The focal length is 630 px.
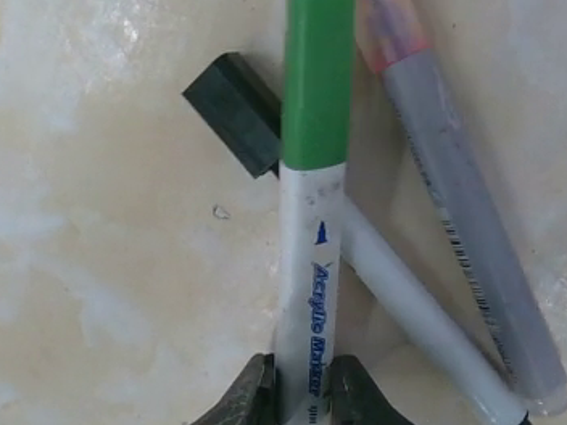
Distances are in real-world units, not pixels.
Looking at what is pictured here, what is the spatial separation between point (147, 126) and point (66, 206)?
30 mm

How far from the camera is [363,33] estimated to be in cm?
12.8

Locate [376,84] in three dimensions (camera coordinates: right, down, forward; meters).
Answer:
(0.019, -0.026, 0.132)

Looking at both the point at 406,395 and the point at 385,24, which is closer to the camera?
the point at 385,24

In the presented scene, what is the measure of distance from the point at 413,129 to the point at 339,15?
2.8 centimetres

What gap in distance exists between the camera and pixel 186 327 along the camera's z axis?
6.18 inches

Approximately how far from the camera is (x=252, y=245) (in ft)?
0.483

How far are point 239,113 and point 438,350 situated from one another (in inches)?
2.55

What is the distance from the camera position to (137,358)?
0.534ft

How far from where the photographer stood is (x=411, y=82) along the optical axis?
4.87 inches

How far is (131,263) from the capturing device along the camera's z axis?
156 mm

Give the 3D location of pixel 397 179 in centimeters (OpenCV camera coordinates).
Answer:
(2.4, -0.7, 13.5)

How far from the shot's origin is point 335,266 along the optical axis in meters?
0.127

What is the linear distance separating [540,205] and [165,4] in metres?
0.089

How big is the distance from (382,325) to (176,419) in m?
0.062

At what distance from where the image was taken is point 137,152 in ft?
0.488

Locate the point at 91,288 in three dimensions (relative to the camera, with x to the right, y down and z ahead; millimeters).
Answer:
(-48, 20, 161)

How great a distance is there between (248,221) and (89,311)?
51 millimetres

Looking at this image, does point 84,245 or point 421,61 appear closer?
point 421,61

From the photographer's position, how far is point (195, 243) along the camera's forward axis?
0.494ft

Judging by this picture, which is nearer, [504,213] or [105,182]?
[504,213]
